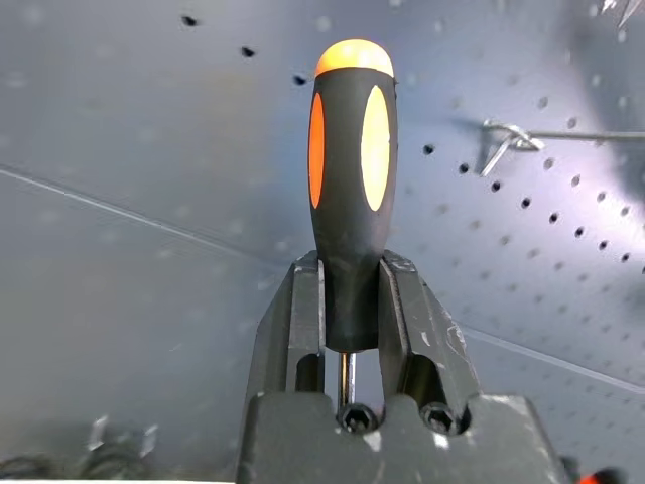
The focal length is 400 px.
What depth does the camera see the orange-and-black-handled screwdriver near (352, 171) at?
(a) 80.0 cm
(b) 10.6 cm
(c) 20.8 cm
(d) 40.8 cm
(b)
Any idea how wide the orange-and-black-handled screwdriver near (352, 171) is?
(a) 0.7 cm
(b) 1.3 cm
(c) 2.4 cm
(c)
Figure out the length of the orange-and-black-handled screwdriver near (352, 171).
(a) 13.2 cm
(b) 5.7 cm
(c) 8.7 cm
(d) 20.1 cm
(c)
